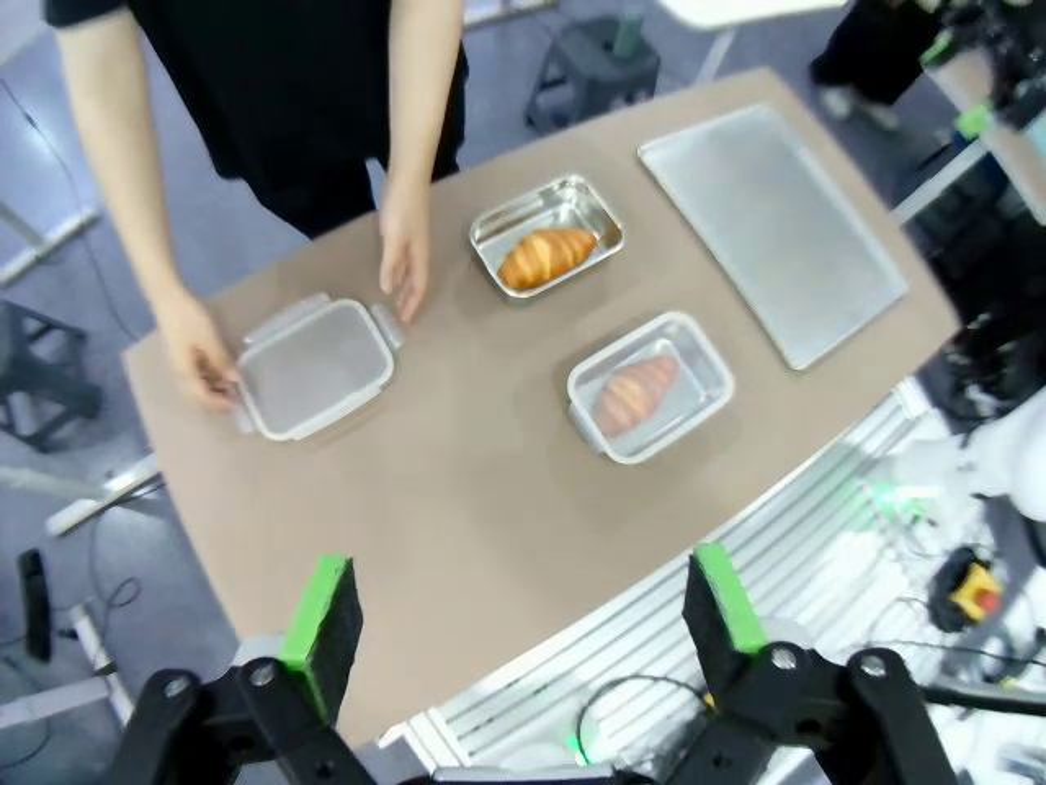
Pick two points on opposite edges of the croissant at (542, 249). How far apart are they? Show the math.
Actual size ≈ 6.3 cm
Edge pixels: (534, 232), (556, 276)
Size in pixels = √((556 - 534)² + (276 - 232)²) = 49 px
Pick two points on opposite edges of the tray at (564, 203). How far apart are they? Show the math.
Actual size ≈ 18.2 cm
Edge pixels: (485, 267), (607, 206)
Size in pixels = √((607 - 485)² + (267 - 206)²) = 136 px
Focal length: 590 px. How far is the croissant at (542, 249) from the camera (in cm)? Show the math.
Depth = focal length × actual size / size in pixels = 590 × 6.3 / 49 = 75.9 cm
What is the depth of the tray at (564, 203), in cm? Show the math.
Depth = focal length × actual size / size in pixels = 590 × 18.2 / 136 = 79.0 cm
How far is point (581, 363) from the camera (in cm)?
74.5
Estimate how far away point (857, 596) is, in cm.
84.5
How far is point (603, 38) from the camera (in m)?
1.509
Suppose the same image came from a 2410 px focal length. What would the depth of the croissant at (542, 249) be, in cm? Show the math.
Depth = focal length × actual size / size in pixels = 2410 × 6.3 / 49 = 309.9 cm
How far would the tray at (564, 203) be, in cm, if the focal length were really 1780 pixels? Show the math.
Depth = focal length × actual size / size in pixels = 1780 × 18.2 / 136 = 238.2 cm
